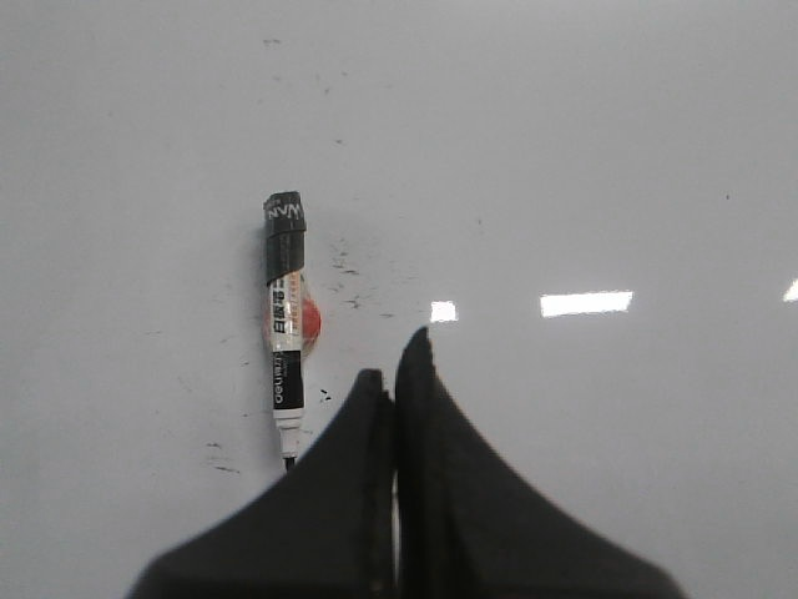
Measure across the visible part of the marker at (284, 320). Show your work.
Physical size ≈ 13.2 cm
Edge pixels: (284, 192), (284, 461)
Apparent size = 461 − 192 = 269 px
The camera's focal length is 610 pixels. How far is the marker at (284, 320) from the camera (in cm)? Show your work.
Distance = focal length × physical size ÷ apparent size = 610 × 13.2 ÷ 269 = 29.9 cm
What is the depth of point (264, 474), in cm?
31.4
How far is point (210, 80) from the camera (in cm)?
34.7
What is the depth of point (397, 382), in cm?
12.1
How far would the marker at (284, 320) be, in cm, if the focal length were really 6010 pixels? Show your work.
Distance = focal length × physical size ÷ apparent size = 6010 × 13.2 ÷ 269 = 294.9 cm
